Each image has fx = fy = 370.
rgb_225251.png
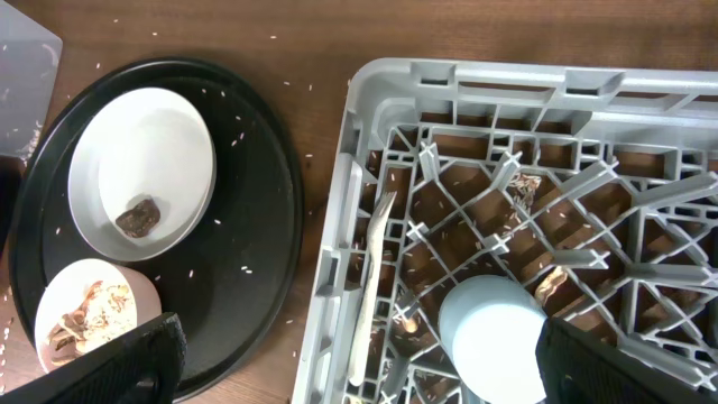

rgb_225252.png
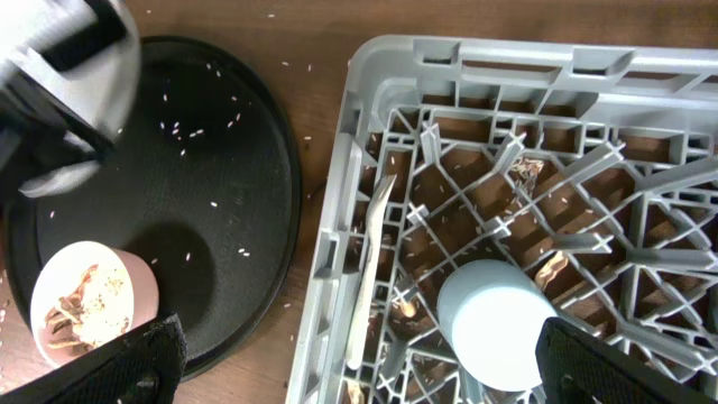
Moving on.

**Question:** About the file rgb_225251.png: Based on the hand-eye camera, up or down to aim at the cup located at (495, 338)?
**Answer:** down

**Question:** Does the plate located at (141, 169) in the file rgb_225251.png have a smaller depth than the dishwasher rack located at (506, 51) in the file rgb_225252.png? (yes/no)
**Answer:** No

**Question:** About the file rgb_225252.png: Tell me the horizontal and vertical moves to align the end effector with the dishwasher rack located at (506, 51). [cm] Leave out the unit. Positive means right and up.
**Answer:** 9.2, 6.3

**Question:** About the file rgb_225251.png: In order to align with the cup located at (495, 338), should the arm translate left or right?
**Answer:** right

